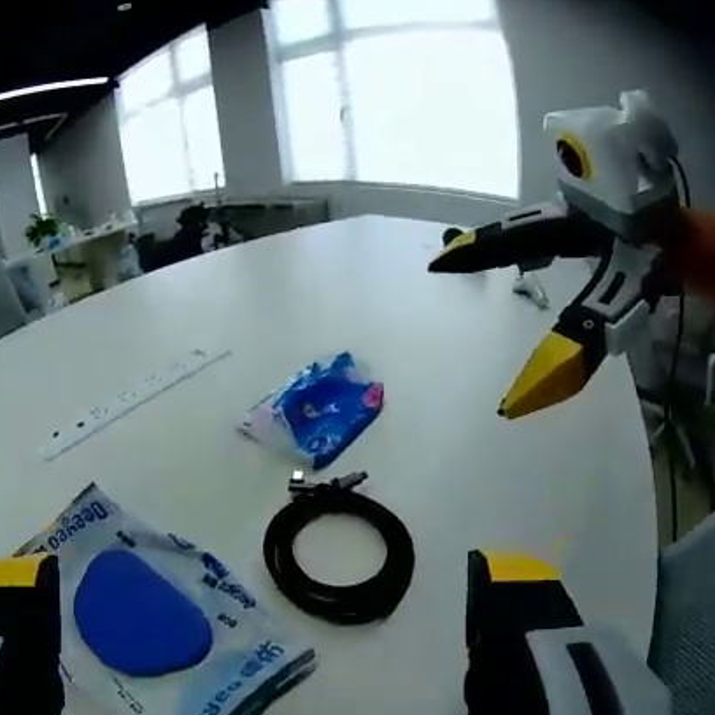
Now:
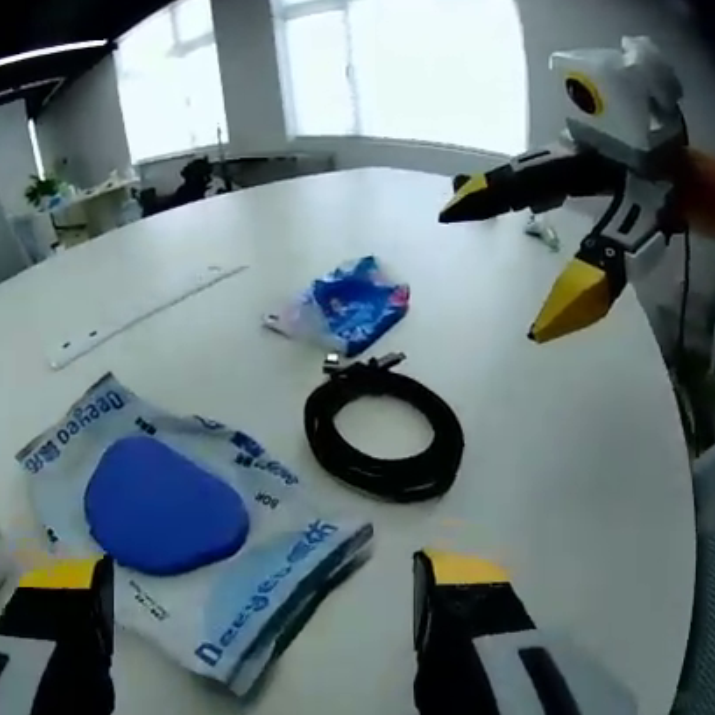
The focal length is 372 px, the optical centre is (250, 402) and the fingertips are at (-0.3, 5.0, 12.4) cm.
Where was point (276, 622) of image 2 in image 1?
out of view
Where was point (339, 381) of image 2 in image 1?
[302, 501]
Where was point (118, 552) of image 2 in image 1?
[104, 655]
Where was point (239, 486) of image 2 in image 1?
[204, 605]
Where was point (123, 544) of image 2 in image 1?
[107, 647]
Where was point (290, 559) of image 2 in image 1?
[243, 674]
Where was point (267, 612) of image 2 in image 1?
out of view
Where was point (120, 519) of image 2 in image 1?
[104, 626]
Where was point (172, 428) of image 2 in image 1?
[149, 544]
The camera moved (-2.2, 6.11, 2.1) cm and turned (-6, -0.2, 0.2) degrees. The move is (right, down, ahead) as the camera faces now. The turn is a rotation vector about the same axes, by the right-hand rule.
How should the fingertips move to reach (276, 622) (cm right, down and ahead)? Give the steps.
In image 1: out of view, so can't triangulate
Depth ≈ 13.2 cm
Right of the camera ≈ 1.0 cm
Down from the camera ≈ 9.0 cm
Offset = (right, down, depth) − fingertips = (1.0, 9.0, 13.2) − (-0.3, 5.0, 12.4) = (1.3, 4.0, 0.8) cm
Between the fingers? no
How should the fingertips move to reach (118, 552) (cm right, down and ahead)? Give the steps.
In image 1: (104, 655)
Lens distortion: too large to triangulate
Depth ≈ 17.5 cm
Right of the camera ≈ -7.0 cm
Down from the camera ≈ 7.9 cm
Offset = (right, down, depth) − fingertips = (-7.0, 7.9, 17.5) − (-0.3, 5.0, 12.4) = (-6.7, 2.9, 5.1) cm
Between the fingers? no
